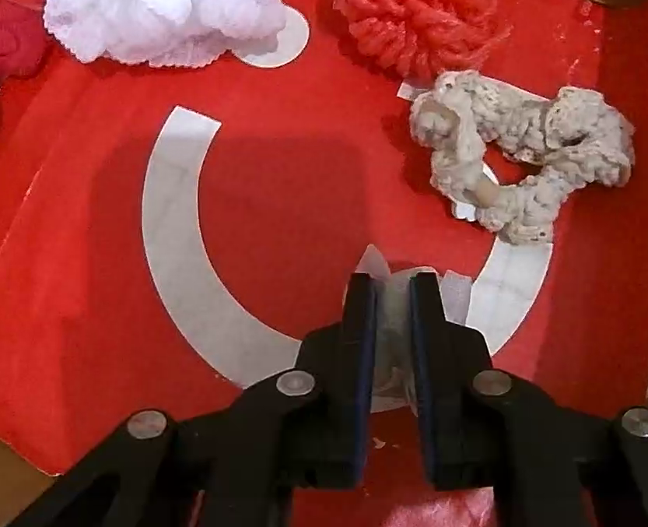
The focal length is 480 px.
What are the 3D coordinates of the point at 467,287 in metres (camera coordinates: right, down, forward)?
(0.043, 0.008, 0.141)

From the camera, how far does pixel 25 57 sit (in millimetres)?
160

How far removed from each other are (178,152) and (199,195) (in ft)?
0.06

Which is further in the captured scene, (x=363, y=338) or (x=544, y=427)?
(x=363, y=338)

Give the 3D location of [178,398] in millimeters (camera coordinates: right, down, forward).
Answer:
(-45, 43, 140)

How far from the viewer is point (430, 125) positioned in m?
0.13

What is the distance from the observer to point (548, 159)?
0.13 meters

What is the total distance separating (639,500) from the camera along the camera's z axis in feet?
0.17

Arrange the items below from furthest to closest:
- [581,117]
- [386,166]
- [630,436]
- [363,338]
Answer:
[386,166]
[581,117]
[363,338]
[630,436]

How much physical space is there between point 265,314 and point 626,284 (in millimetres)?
110

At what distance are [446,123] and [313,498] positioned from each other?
115mm

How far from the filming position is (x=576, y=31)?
6.35 inches

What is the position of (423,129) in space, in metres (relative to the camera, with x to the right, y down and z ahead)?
(0.028, -0.037, 0.128)

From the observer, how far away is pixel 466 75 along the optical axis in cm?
12.9

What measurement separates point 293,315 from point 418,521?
0.07 meters

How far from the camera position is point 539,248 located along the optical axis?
0.14 metres

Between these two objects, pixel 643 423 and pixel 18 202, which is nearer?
pixel 643 423

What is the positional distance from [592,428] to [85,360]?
5.64 inches

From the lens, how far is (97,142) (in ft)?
0.53

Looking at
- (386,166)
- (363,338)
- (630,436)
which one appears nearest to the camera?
(630,436)

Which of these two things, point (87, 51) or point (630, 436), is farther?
point (87, 51)

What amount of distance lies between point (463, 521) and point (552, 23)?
7.42 inches

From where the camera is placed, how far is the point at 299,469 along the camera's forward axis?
7.4 centimetres
